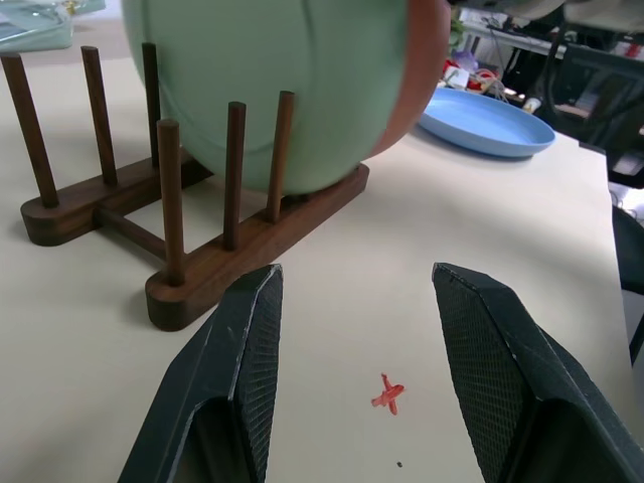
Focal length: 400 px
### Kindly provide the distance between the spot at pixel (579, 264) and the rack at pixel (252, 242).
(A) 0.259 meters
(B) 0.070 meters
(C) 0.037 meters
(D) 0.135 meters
(A)

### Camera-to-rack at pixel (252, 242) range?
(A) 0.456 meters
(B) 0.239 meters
(B)

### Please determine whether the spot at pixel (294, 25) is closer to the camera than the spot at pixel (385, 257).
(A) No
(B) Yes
(B)

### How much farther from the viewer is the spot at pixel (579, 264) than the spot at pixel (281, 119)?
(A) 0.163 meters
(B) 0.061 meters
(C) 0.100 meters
(C)

